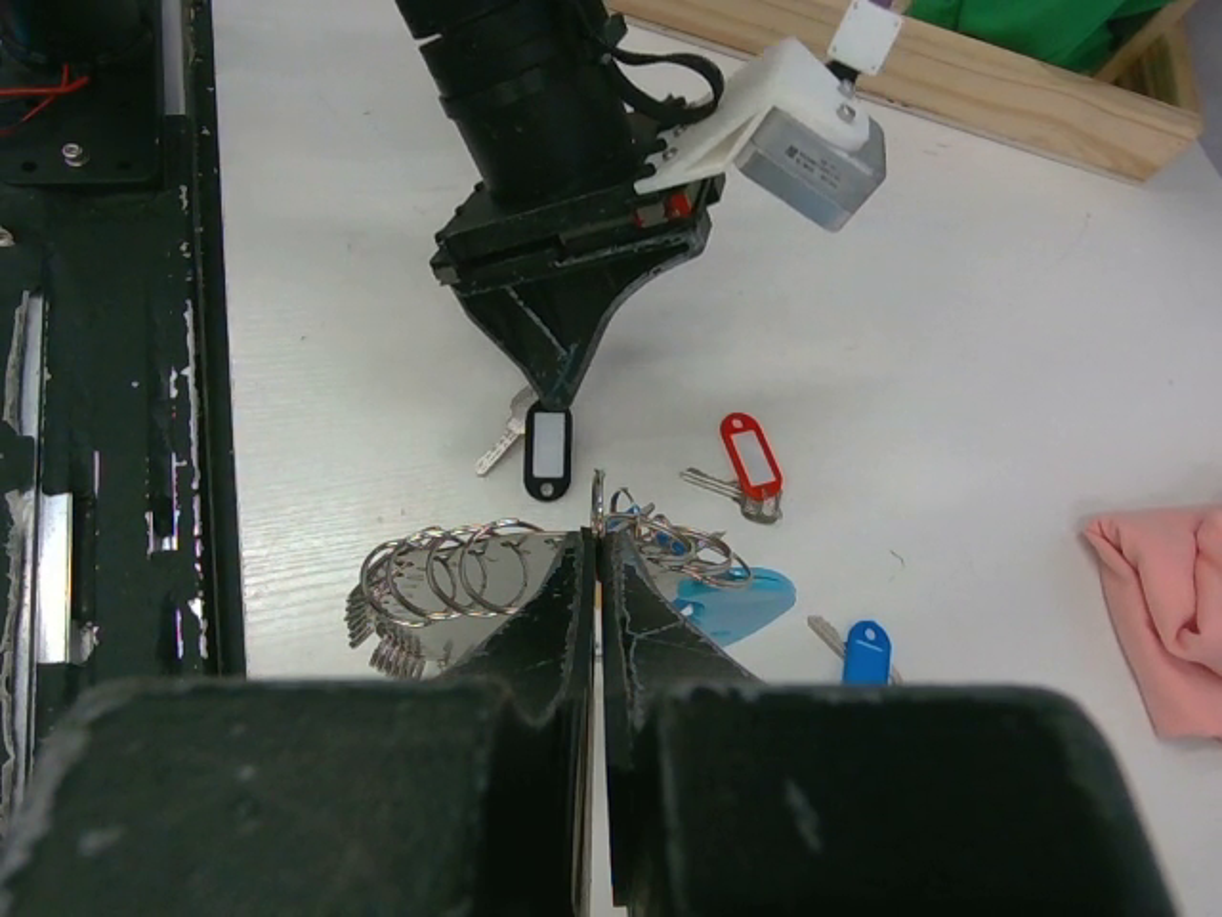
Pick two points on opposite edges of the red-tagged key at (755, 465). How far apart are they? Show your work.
Actual size ≈ 4.9 cm
Edge pixels: (736, 413), (768, 499)
Size in pixels = √((768 - 736)² + (499 - 413)²) = 92 px
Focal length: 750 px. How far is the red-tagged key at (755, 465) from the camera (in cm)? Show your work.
Depth = focal length · actual size / size in pixels = 750 · 4.9 / 92 = 39.9 cm
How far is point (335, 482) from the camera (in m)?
0.33
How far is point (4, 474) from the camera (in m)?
0.30
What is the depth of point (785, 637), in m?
0.35
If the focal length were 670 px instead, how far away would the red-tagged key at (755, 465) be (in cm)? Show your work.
Depth = focal length · actual size / size in pixels = 670 · 4.9 / 92 = 35.7 cm
